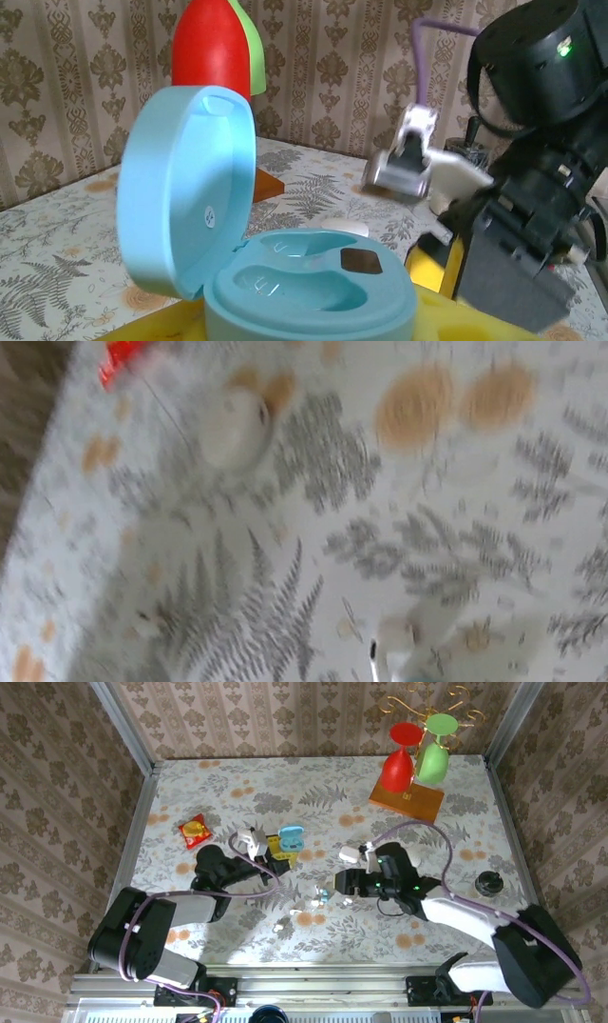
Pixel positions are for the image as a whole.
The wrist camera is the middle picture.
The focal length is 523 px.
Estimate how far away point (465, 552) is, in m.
0.203
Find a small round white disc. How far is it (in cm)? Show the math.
Location: (236, 428)
Opposite edges: (217, 467), (255, 392)
Size in pixels = sqrt((255 - 217)^2 + (467 - 392)^2) = 84 px
True size: about 4.8 cm
Depth = focal length * true size / size in pixels = 523 * 4.8 / 84 = 29.9 cm
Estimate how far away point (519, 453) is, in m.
0.197
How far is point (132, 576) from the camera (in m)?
0.371
